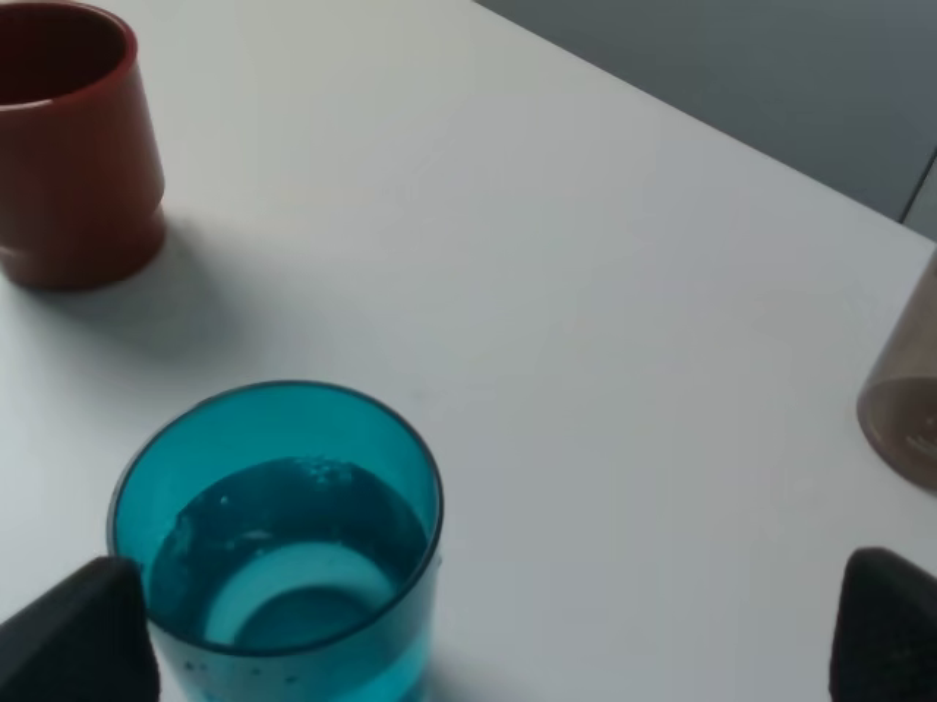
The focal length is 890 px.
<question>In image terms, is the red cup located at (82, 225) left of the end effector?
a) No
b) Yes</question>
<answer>b</answer>
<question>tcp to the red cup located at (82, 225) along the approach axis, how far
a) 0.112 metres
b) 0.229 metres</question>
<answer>b</answer>
